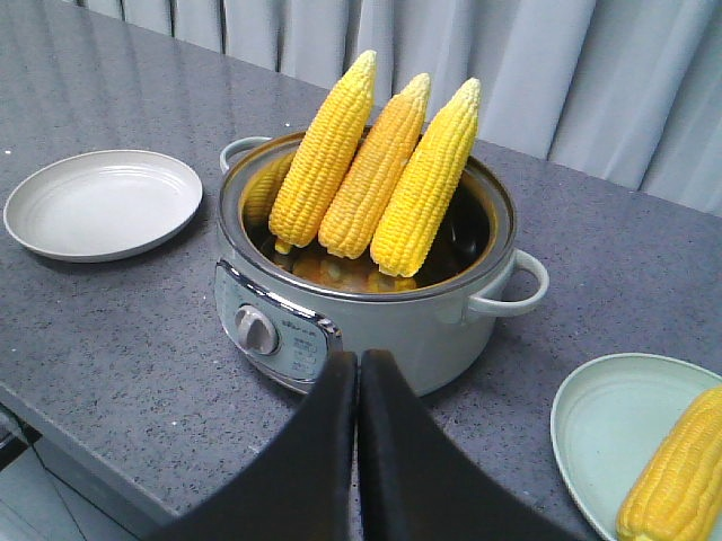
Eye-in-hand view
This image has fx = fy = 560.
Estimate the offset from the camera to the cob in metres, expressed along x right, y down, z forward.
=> (-0.029, -0.087, 0.481)
